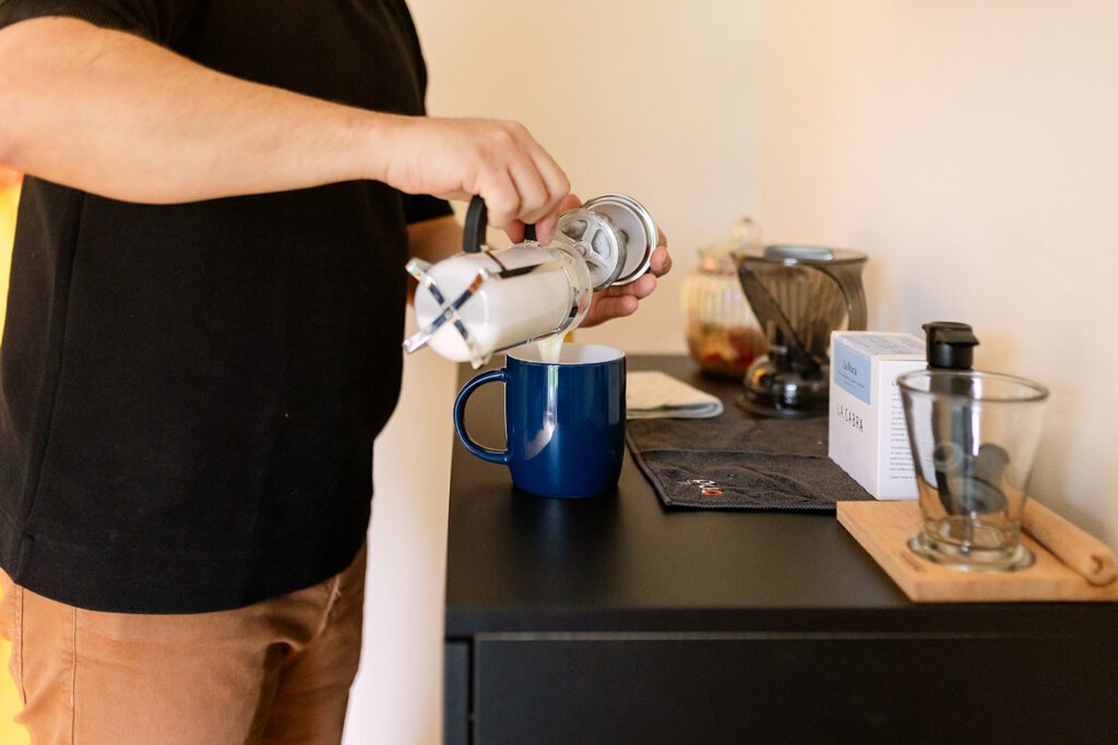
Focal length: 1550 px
Tell which is farther away: the white product box or the glass jar with lid.
The glass jar with lid
Is the blue ceramic mug small enough across to fit a 300 mm opening?
Yep
For this image, determine the depth of the black pour-over dripper. Report lengths in millimeters.
Roughly 1396 mm
Judging true size rather than image size, which is larger, the milk inside french press at column 526, row 279 or the white product box?
The milk inside french press
